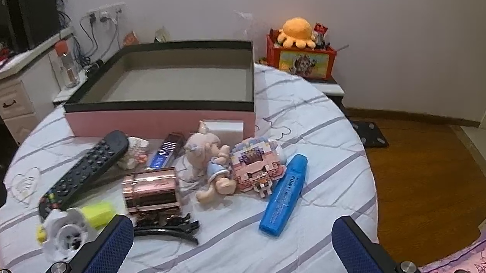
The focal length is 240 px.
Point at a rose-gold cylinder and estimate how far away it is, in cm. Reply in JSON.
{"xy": [149, 190], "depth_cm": 20.9}
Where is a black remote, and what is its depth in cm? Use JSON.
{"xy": [99, 158], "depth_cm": 24.6}
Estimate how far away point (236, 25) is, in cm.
110.3
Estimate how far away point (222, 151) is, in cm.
24.3
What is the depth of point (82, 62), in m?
1.18
